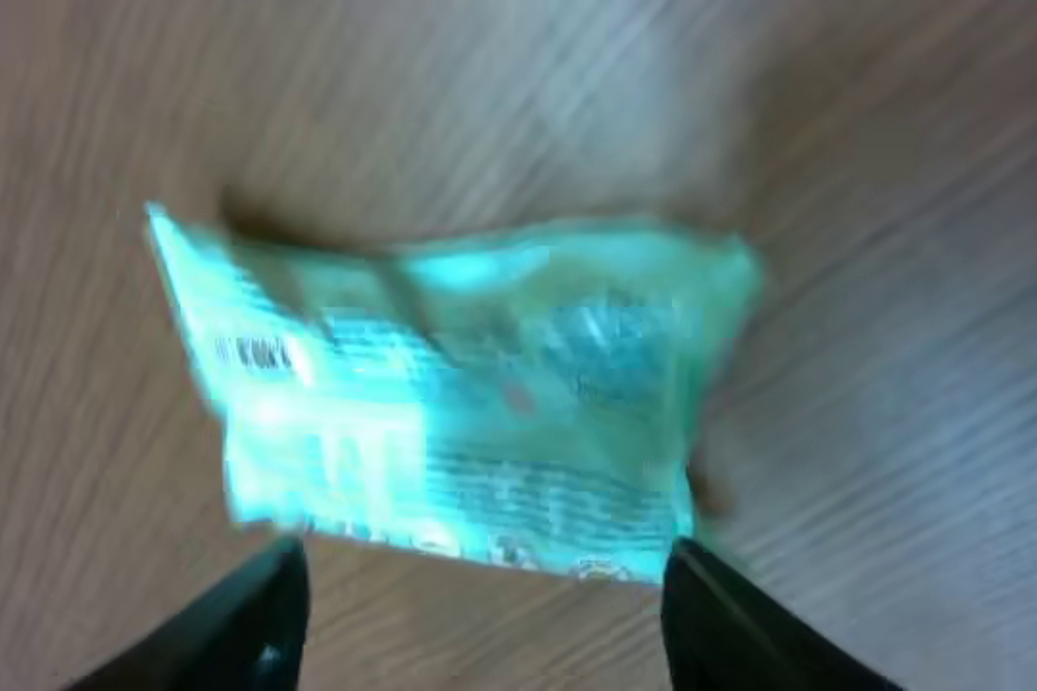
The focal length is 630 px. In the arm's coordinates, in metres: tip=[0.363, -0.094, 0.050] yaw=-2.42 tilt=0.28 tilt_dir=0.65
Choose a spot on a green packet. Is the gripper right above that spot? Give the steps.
Green packet: at (456, 382)
Spot straight below the gripper: (541, 422)
Error right in the picture ~ -0.019 m
Error up in the picture ~ 0.007 m
Picture right, in the arm's axes = (cos(yaw), sin(yaw)) = (cos(-2.42), sin(-2.42)) = (-0.751, -0.661)
Picture up, in the arm's axes = (-sin(yaw), cos(yaw)) = (0.661, -0.751)
Move = error right * picture right + error up * picture up = -0.019 * (-0.751, -0.661) + 0.007 * (0.661, -0.751) = (0.019, 0.007) m
New position = tip + move = (0.363, -0.094) + (0.019, 0.007) = (0.382, -0.087) m
Distance to move = sqrt(0.019**2 + 0.007**2) = 0.02025 m
Lined up (within 0.02 m)? 0.02025 >= 0.02, so no
